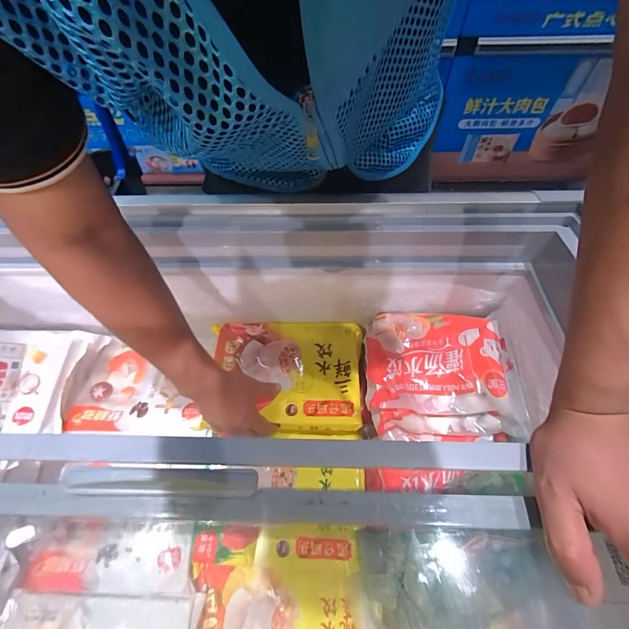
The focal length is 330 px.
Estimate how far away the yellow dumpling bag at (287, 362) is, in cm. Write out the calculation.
Edges: (213, 357), (360, 357)
True span ≈ 27.4 cm
Span in pixels = 360 − 213 = 147 px
Distance from the camera = focal length × true span ÷ span in pixels = 330 × 27.4 ÷ 147 = 61.5 cm
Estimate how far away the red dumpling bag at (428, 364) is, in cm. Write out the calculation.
Edges: (366, 364), (504, 364)
True span ≈ 23.0 cm
Span in pixels = 504 − 366 = 138 px
Distance from the camera = focal length × true span ÷ span in pixels = 330 × 23.0 ÷ 138 = 55.0 cm
